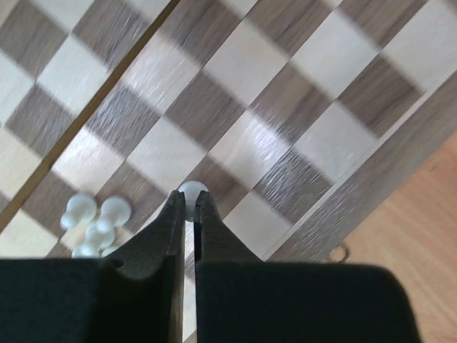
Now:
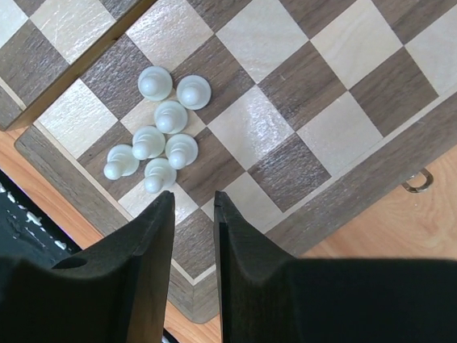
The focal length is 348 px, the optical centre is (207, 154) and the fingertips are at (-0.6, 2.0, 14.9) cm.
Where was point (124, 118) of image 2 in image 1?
[63, 238]
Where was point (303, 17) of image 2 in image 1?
[197, 136]
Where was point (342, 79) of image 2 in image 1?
[244, 181]
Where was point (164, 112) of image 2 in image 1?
[93, 231]
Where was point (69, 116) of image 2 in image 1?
[17, 242]
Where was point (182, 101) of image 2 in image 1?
[107, 220]
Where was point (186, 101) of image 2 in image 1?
[110, 219]
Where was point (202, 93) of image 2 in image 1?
[122, 210]
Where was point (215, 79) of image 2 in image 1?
[133, 197]
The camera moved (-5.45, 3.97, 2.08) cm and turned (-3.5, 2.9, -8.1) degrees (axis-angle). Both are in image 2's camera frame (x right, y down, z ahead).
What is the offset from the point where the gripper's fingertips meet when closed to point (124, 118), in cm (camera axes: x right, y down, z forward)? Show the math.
Match in image 1: (63, 238)
Lens distortion: small
Corrected for the turn = (63, 238) rotated by (3.5, -2.9, 8.1) degrees = (35, 195)
Shift in x = 35 − 124 = -89 px
Pixels from centre = 35 − 207 = -172 px
Depth = (focal length × move right − pixels from centre × move ahead) ÷ shift = (348 × (-5.45) − (-172) × 2.08) ÷ (-89) = (-1896.6 − (-357.76)) ÷ (-89) = -1538.84 ÷ (-89) = 17.3 cm
Right of the camera = (x − centre x) × depth ÷ focal length = (124 − 207) × 17.3 ÷ 348 = -4.1 cm
Down from the camera = (y − centre y) × depth ÷ focal length = (118 − 154) × 17.3 ÷ 348 = -1.8 cm
From the fingertips = (right, down, depth) − fingertips = (-4.1, -1.8, 17.3) − (-0.6, 2.0, 14.9) = (-3.5, -3.8, 2.4) cm
Is that point where the fingertips would close? no
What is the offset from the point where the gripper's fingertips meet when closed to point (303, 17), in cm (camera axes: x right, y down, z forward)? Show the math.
Match in image 1: (197, 136)
Lens distortion: small
Corrected for the turn = (197, 136) rotated by (3.5, -2.9, 8.1) degrees = (183, 112)
Shift in x = 183 − 303 = -120 px
Pixels from centre = 183 − 207 = -24 px
Depth = (focal length × move right − pixels from centre × move ahead) ÷ shift = (348 × (-5.45) − (-24) × 2.08) ÷ (-120) = (-1896.6 − (-49.92)) ÷ (-120) = -1846.68 ÷ (-120) = 15.4 cm
Right of the camera = (x − centre x) × depth ÷ focal length = (303 − 207) × 15.4 ÷ 348 = 4.2 cm
Down from the camera = (y − centre y) × depth ÷ focal length = (17 − 154) × 15.4 ÷ 348 = -6.1 cm
From the fingertips = (right, down, depth) − fingertips = (4.2, -6.1, 15.4) − (-0.6, 2.0, 14.9) = (4.8, -8.1, 0.5) cm
Is that point where the fingertips would close? no
